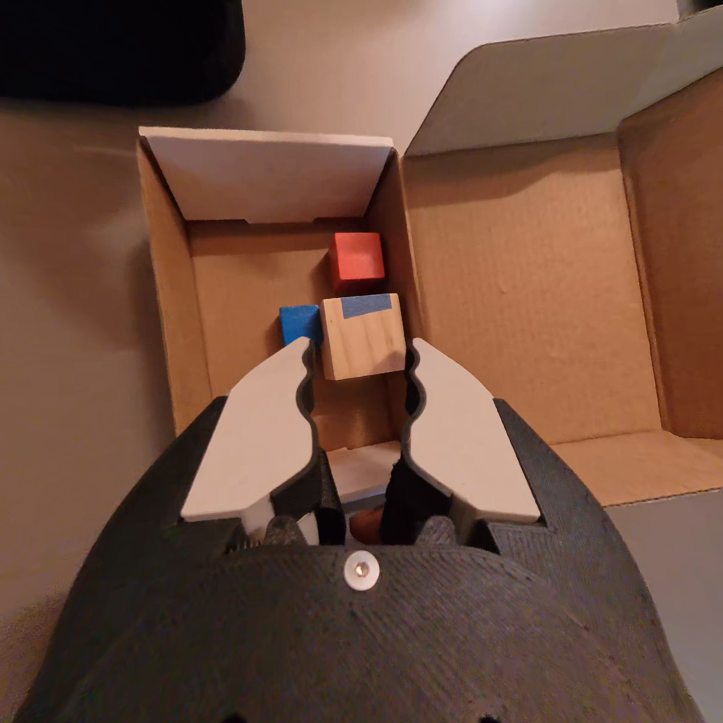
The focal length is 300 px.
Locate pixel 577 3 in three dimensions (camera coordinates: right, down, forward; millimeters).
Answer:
(174, -289, 245)

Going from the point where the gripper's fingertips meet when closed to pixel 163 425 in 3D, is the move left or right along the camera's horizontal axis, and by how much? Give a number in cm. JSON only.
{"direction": "left", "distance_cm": 10.4}

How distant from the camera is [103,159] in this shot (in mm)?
157

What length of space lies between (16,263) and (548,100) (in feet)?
0.82

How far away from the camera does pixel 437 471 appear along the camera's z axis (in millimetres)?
71

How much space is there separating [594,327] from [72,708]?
0.611ft

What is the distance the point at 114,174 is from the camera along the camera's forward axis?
6.24 inches

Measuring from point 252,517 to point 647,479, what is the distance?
0.422 feet

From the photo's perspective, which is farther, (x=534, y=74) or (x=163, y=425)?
(x=163, y=425)

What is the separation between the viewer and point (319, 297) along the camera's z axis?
0.597 feet

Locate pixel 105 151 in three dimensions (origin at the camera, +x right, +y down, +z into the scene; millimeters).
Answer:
(-133, -109, 158)

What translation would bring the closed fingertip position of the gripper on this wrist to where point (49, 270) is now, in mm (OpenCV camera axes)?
(-154, -37, 5)

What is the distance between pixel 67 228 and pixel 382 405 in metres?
0.19

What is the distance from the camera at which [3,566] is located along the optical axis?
14.0cm

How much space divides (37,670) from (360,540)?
0.16 meters

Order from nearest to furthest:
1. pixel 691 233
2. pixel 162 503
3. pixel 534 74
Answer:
1. pixel 162 503
2. pixel 534 74
3. pixel 691 233

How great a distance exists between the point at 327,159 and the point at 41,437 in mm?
189

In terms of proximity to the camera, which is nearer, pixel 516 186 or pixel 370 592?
pixel 370 592

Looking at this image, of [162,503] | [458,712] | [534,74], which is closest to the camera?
[458,712]

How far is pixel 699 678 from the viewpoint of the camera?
24.8 cm

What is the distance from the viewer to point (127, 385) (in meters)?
0.16

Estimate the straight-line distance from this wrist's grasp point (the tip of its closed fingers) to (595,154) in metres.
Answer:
0.14

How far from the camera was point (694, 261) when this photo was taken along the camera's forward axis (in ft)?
0.43

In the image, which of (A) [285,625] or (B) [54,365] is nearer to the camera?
(A) [285,625]

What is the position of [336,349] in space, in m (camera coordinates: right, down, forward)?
(-0.012, -0.006, 0.143)

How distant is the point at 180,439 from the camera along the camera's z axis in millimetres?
78

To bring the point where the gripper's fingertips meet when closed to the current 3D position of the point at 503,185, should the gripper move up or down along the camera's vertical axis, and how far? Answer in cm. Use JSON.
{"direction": "up", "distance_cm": 7.5}
